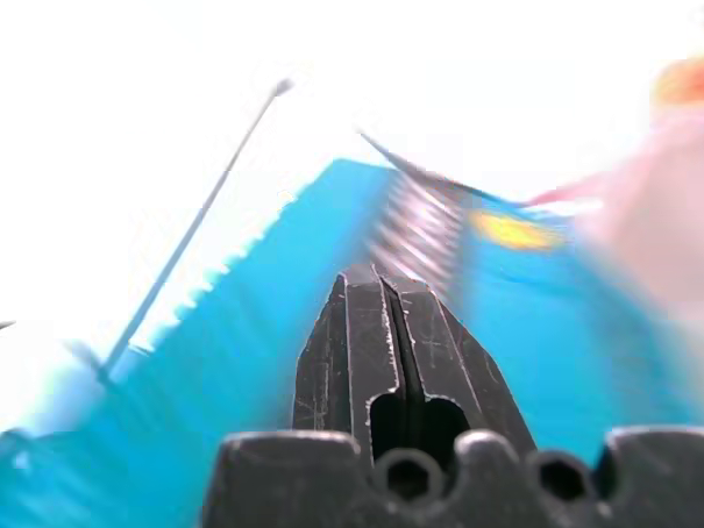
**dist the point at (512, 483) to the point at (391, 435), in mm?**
approximately 20 millimetres

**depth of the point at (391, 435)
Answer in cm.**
approximately 6.3 centimetres

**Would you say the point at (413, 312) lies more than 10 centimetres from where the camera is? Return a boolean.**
false

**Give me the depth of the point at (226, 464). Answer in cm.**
approximately 4.4 centimetres

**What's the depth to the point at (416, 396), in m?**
approximately 0.062 metres

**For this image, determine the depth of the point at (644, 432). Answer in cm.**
approximately 4.8 centimetres

